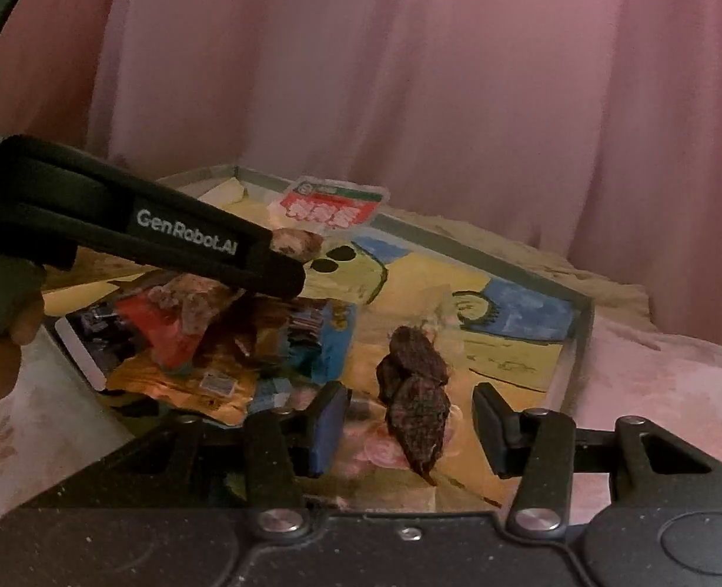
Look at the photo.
Prompt: Which object lies further away from the lens, pixel (382, 44) or pixel (587, 112)?
Response: pixel (382, 44)

Prompt: Estimate the distance that separates pixel (288, 350) and pixel (384, 441). Report lengths in inches. Leave out the unit.
Response: 2.7

Prompt: So how far away from us is pixel (282, 79) in this picture in inches? Leave out the unit.
Response: 17.3

Prompt: Which one is more distant from the lens: pixel (384, 441) or pixel (288, 350)?
Response: pixel (288, 350)

Prompt: What's the depth to pixel (315, 80) in inches? Leave out the unit.
Response: 17.0

Prompt: Give me the depth of pixel (664, 410). Report lengths in inches. Leave out the unit.
Response: 7.3

